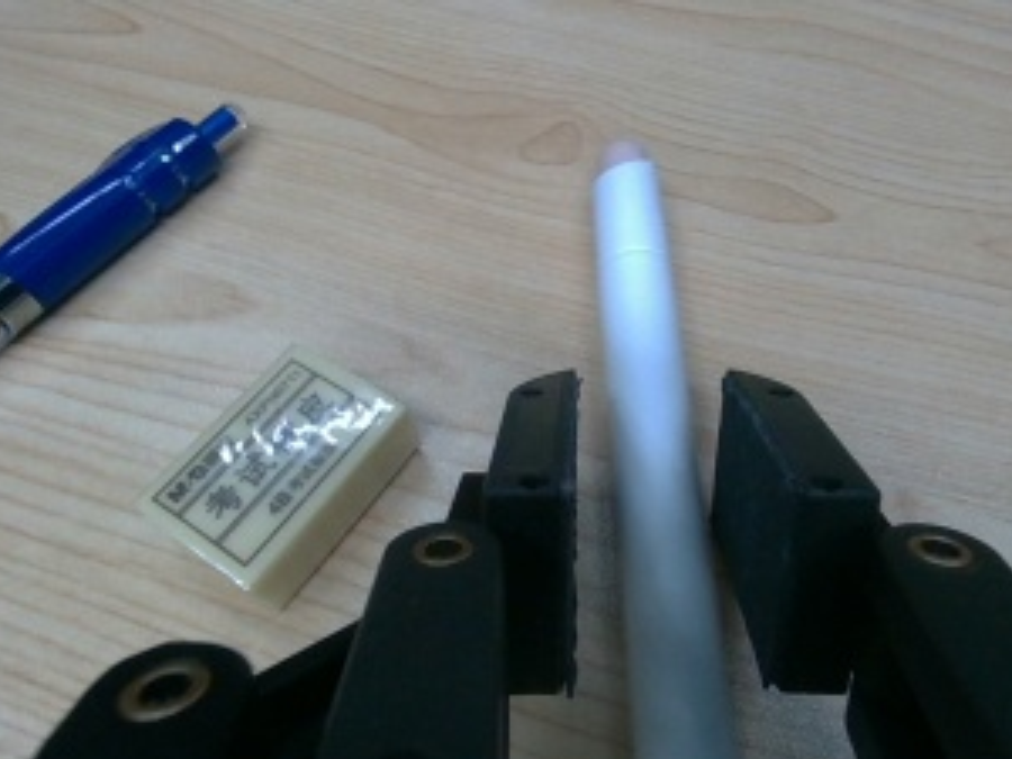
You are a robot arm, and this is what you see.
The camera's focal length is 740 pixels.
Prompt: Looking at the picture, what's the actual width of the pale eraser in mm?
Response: 31

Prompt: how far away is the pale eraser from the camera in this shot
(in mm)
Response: 100

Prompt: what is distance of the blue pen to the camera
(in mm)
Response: 123

